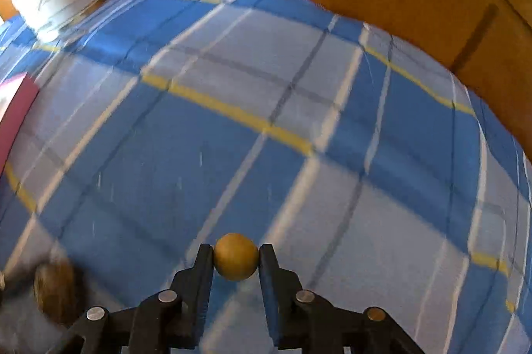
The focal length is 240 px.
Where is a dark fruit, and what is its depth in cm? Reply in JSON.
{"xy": [54, 292], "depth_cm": 11.0}
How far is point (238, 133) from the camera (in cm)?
16.9
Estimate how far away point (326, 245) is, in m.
0.14
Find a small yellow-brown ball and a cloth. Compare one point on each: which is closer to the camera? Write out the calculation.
Small yellow-brown ball: pixel (235, 256), depth ≈ 10.9 cm
Cloth: pixel (318, 110), depth ≈ 17.3 cm
Depths: 10.9 < 17.3
Closer: small yellow-brown ball
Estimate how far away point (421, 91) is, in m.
0.18
